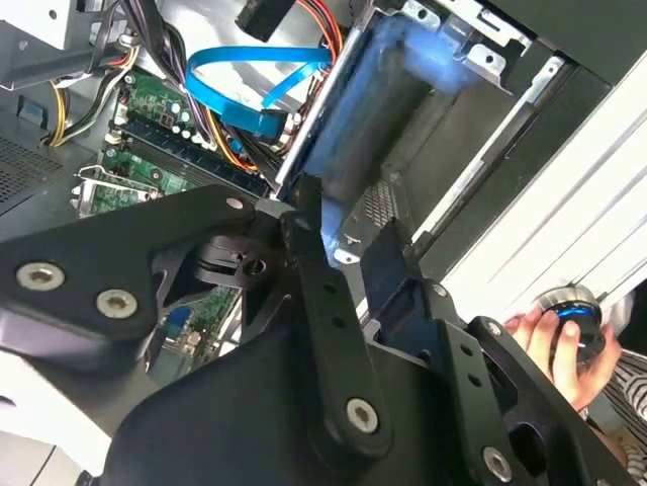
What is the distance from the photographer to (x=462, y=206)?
19.6 centimetres

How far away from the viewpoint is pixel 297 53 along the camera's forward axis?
0.220 metres

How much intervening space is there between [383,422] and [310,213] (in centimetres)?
7.3

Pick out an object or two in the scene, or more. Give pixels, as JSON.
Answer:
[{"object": "disk", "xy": [379, 112]}]

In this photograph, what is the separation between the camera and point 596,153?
0.351 meters

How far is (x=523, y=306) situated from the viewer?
44.3 centimetres

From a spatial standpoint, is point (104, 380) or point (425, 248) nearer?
point (104, 380)

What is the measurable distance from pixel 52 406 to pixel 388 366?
0.061 m

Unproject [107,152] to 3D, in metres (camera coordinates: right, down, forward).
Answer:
(-0.193, -0.080, 0.359)

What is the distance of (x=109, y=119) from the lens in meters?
0.328

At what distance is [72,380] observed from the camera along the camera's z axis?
6.2 cm

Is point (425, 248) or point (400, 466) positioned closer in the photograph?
point (400, 466)

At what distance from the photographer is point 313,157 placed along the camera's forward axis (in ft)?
0.737

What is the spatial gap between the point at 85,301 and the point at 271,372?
3.3cm

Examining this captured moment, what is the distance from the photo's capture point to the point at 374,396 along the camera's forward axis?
67mm

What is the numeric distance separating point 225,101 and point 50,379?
12.7 centimetres

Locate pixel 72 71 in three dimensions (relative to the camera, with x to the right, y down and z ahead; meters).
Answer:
(-0.156, -0.106, 0.248)
